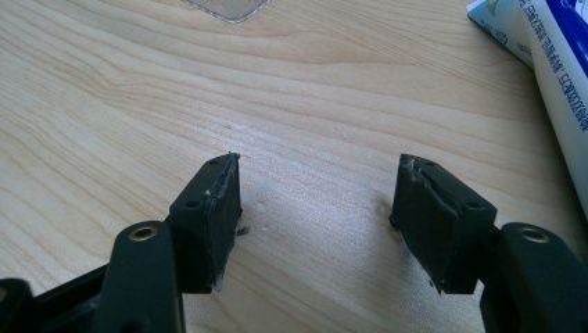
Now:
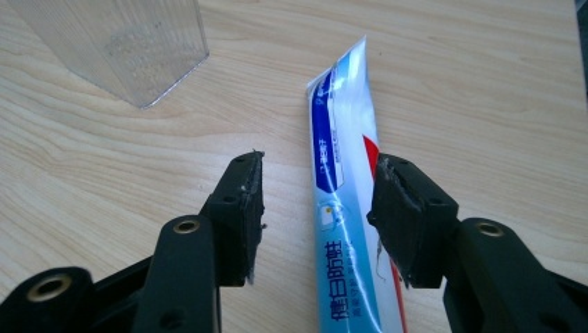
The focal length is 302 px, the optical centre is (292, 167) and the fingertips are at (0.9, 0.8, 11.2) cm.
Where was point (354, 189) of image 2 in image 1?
out of view
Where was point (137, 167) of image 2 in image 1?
[235, 99]
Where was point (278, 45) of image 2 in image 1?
out of view
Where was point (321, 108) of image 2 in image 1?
[569, 13]
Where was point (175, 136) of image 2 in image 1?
[289, 61]
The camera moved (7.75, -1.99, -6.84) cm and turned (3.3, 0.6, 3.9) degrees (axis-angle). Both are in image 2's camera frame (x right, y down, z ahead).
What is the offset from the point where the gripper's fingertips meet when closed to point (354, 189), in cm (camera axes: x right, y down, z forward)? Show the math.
In image 1: out of view, so can't triangulate
Depth by eye ≈ 15.0 cm
Right of the camera = (x − centre x) × depth / focal length = (354 − 292) × 15.0 / 302 = 3.1 cm
Down from the camera = (y − centre y) × depth / focal length = (189 − 167) × 15.0 / 302 = 1.1 cm
From the fingertips = (right, down, depth) − fingertips = (3.1, 1.1, 15.0) − (0.9, 0.8, 11.2) = (2.2, 0.3, 3.8) cm
Would the fingertips close on that exact spot? no
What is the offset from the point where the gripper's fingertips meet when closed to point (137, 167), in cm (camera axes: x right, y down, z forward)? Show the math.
In image 1: (235, 99)
Lens distortion: small
Corrected for the turn = (235, 99) rotated by (-3.3, -0.6, -3.9) degrees = (228, 121)
Disparity in x = 228 − 137 = 91 px
Pixels from centre = 228 − 292 = -64 px
Depth = (focal length × move right − pixels from centre × move ahead) / disparity = (302 × 7.75 − (-64) × (-6.84)) / 91 = (2340.5 − 437.76) / 91 = 1902.74 / 91 = 20.9 cm
Right of the camera = (x − centre x) × depth / focal length = (137 − 292) × 20.9 / 302 = -10.7 cm
Down from the camera = (y − centre y) × depth / focal length = (167 − 167) × 20.9 / 302 = 0.0 cm
From the fingertips = (right, down, depth) − fingertips = (-10.7, 0.0, 20.9) − (0.9, 0.8, 11.2) = (-11.6, -0.8, 9.7) cm
Would the fingertips close on that exact spot? no
